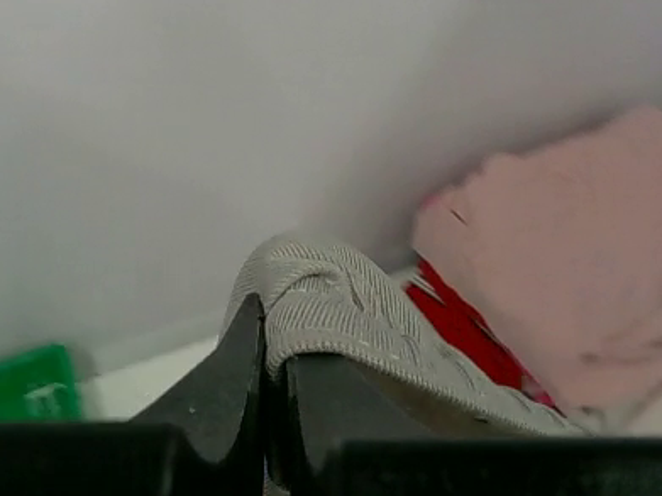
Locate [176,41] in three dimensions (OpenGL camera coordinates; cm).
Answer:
(-12.6, 16.9, -52.9)

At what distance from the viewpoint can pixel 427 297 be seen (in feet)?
2.688

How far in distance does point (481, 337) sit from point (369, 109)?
0.922 ft

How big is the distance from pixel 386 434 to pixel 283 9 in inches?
20.67

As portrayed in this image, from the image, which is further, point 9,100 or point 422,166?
point 422,166

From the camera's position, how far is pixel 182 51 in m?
0.538

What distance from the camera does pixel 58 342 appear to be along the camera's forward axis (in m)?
0.727

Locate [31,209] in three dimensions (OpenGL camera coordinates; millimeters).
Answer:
(-275, 36, -587)

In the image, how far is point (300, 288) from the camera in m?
0.110

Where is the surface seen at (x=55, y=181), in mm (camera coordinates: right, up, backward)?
(-248, 59, -576)

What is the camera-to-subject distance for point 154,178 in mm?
619

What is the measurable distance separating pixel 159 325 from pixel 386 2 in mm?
442

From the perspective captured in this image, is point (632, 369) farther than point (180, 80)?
Yes

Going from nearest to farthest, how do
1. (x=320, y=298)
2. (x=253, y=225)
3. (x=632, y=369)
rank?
1. (x=320, y=298)
2. (x=632, y=369)
3. (x=253, y=225)

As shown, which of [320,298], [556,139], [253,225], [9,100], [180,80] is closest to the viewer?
[320,298]

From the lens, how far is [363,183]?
74.2 centimetres

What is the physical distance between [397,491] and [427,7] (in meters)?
0.626

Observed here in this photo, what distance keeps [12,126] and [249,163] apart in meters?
0.224

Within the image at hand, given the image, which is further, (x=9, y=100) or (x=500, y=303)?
(x=500, y=303)

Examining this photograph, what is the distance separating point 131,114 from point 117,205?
0.104m

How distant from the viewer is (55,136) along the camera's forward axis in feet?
1.785

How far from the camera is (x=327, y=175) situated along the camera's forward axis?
2.330ft

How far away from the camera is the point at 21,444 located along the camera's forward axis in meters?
0.033
